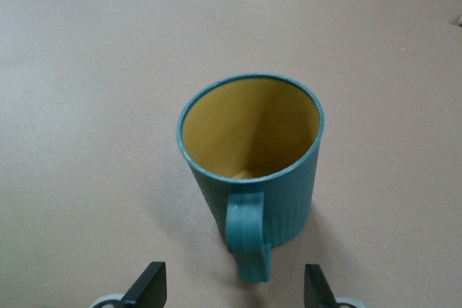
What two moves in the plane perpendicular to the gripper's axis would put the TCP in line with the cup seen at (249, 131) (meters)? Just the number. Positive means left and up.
[-0.006, +0.085]
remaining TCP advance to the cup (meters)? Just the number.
0.072
